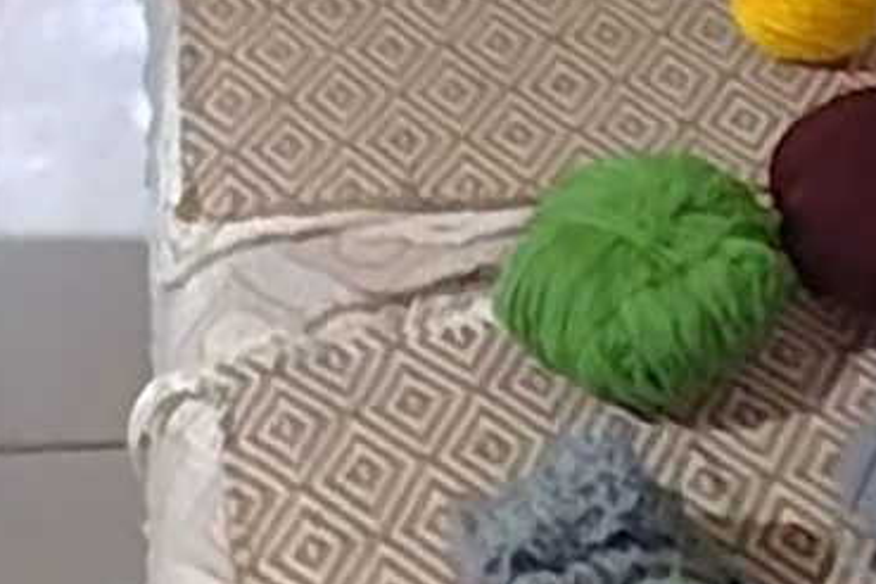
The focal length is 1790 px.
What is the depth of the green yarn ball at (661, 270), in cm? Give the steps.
Edge pixels: (533, 209), (763, 344)
Actual span ≈ 9.4 cm
Span in the image = √((763 - 533)² + (344 - 209)²) = 267 px
Distance = focal length · actual span / span in the image = 1790 · 9.4 / 267 = 63.0 cm
